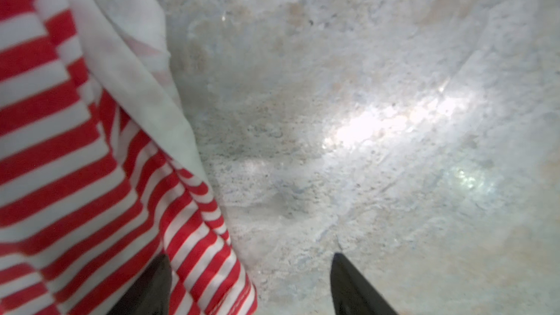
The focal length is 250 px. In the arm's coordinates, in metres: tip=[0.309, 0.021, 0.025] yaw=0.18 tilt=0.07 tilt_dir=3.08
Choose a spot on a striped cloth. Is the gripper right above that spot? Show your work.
Striped cloth: pixel (12, 124)
Going straight down, the gripper lands at: (251, 224)
Error right in the image: about -0.058 m
Error up in the image: about 0.058 m
Image right, in the arm's axes = (cos(yaw), sin(yaw)) = (cos(0.18), sin(0.18)) = (0.984, 0.179)
Image up, in the arm's axes = (-sin(yaw), cos(yaw)) = (-0.179, 0.984)
Move = error right * image right + error up * image up = -0.058 * (0.984, 0.179) + 0.058 * (-0.179, 0.984) = (-0.067, 0.047) m
Goal = tip + move = (0.309, 0.021) + (-0.067, 0.047) = (0.242, 0.068) m
Distance to move = sqrt((-0.067)^2 + 0.047^2) = 0.082 m
Lined up (within 0.02 m)? 0.082 >= 0.02, so no
